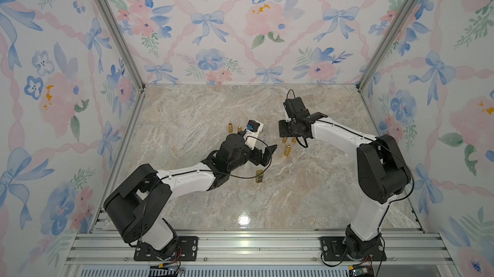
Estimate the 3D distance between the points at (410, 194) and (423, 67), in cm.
59.2
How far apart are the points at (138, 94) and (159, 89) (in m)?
0.138
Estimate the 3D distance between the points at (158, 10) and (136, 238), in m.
0.839
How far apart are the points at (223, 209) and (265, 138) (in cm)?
35.2
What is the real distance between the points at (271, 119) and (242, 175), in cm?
31.8
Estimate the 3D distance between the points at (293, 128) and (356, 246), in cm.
38.5
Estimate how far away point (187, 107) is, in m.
1.146
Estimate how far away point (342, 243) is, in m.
0.757
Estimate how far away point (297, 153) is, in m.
0.983
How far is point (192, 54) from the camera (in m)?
1.122
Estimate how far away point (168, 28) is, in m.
1.015
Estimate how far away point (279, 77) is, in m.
1.238
